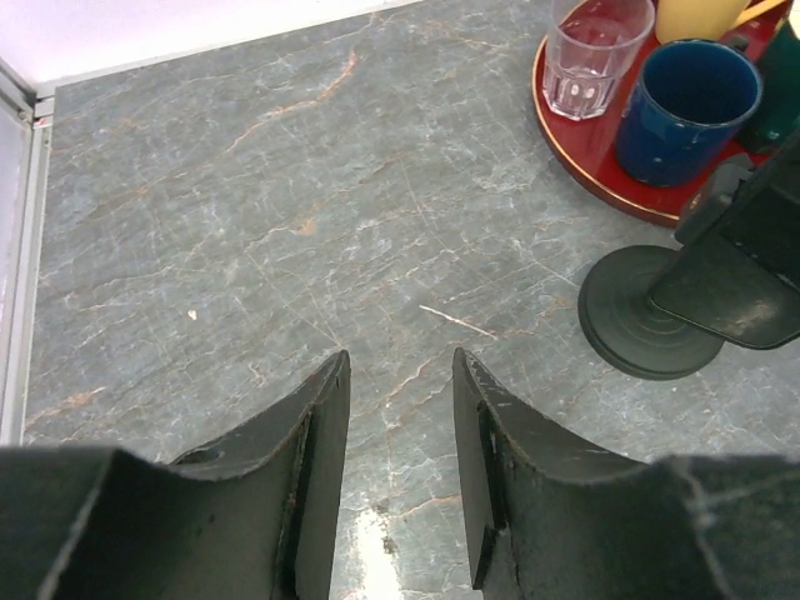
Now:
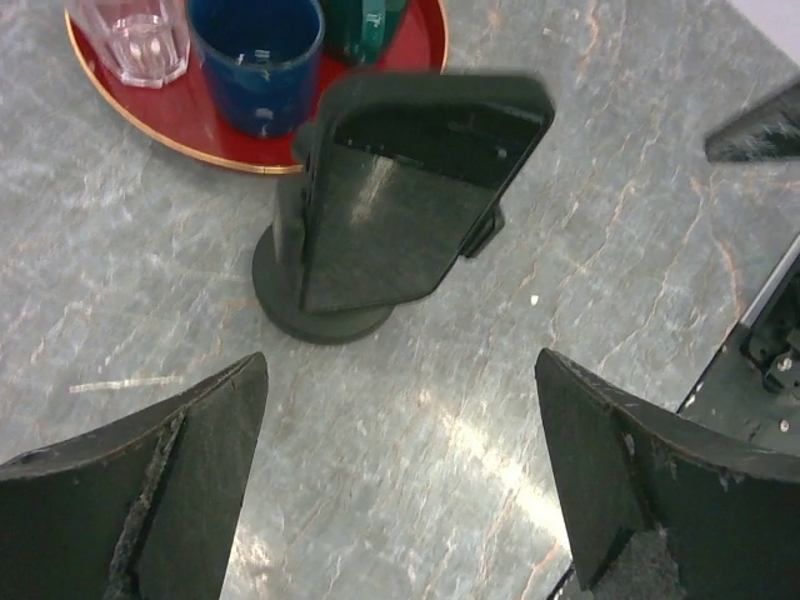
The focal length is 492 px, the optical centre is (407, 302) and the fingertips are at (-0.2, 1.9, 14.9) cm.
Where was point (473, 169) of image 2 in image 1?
out of view
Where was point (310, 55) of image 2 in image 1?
[733, 125]
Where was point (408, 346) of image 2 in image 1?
[702, 413]
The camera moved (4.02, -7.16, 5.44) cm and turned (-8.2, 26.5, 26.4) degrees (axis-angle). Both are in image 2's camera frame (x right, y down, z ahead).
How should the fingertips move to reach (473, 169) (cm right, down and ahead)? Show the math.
Same point in image 1: out of view, so can't triangulate
Estimated depth ≈ 17.0 cm
Right of the camera = (x - centre x) × depth / focal length = (473 - 407) × 17.0 / 492 = 2.3 cm
Down from the camera = (y - centre y) × depth / focal length = (169 - 302) × 17.0 / 492 = -4.6 cm
Offset = (right, down, depth) - fingertips = (2.3, -4.6, 17.0) - (-0.2, 1.9, 14.9) = (2.5, -6.5, 2.1) cm
Would closing now pinch that exact spot? no
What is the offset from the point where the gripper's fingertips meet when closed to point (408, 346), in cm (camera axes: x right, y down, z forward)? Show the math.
Same point in image 1: (702, 413)
Lens distortion: small
With the camera's turn undone = (702, 413) rotated by (8.2, -26.5, -26.4) degrees = (451, 258)
Parallax in y = 258 - 346 = -88 px
Pixels from centre = 258 - 302 = -44 px
Depth = (focal length × move down - pixels from centre × move ahead) / parallax = (492 × (-7.16) - (-44) × 5.44) / (-88) = (-3522.72 - (-239.36)) / (-88) = -3283.36 / (-88) = 37.3 cm
Right of the camera = (x - centre x) × depth / focal length = (408 - 407) × 37.3 / 492 = 0.1 cm
Down from the camera = (y - centre y) × depth / focal length = (346 - 302) × 37.3 / 492 = 3.3 cm
Offset = (right, down, depth) - fingertips = (0.1, 3.3, 37.3) - (-0.2, 1.9, 14.9) = (0.3, 1.4, 22.4) cm
Would closing now pinch that exact spot? no
